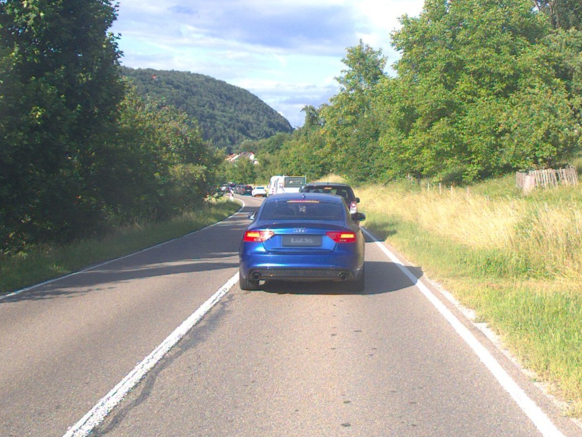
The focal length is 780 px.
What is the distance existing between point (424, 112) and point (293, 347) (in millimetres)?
35211

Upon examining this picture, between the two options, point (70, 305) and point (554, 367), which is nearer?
point (554, 367)

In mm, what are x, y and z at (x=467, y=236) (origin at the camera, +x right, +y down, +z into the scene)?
(4214, 411, 18519)

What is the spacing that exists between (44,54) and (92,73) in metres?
1.16

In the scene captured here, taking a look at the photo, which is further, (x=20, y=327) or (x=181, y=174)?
(x=181, y=174)

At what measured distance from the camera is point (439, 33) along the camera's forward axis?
1661 inches

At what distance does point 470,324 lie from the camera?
28.7 feet

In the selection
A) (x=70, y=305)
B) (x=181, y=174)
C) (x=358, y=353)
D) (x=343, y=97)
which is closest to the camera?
(x=358, y=353)

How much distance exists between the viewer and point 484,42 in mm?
42237

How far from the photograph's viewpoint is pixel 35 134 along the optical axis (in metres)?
15.3

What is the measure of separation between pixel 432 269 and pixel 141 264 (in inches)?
222

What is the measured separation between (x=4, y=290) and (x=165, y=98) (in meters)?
33.2

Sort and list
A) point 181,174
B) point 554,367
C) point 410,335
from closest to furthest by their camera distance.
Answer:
point 554,367
point 410,335
point 181,174

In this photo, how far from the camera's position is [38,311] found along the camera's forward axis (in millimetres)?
9508

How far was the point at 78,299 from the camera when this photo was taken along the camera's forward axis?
10.6 m

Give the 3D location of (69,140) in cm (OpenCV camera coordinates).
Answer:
(-467, -157, 1679)

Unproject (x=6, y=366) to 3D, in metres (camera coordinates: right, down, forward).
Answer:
(-2.37, 1.17, 6.73)

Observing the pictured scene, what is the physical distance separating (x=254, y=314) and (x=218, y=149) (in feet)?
141

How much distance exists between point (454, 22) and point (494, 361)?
38516 mm

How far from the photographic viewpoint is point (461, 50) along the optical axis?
4194 cm

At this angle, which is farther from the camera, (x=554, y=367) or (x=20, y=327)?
(x=20, y=327)

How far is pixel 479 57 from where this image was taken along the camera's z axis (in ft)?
136

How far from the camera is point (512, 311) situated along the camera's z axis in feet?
29.2
